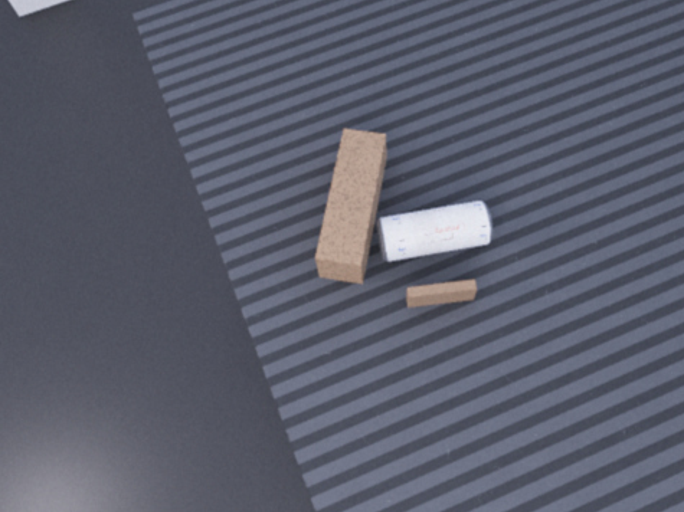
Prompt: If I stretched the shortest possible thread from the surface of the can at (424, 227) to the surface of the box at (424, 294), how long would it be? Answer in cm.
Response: 4.3 cm

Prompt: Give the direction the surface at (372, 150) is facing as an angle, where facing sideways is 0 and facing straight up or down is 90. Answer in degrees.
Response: 90°

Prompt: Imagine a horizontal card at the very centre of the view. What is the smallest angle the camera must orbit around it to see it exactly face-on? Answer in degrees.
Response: 23°

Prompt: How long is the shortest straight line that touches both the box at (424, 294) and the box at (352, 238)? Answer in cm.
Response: 5.6 cm

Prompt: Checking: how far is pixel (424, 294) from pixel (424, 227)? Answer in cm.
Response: 7.9 cm

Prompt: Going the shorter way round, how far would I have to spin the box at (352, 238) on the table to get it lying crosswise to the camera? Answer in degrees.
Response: 79°

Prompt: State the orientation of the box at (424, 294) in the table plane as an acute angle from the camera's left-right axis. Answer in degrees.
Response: 6°

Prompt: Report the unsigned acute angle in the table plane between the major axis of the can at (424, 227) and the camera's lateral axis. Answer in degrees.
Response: 9°

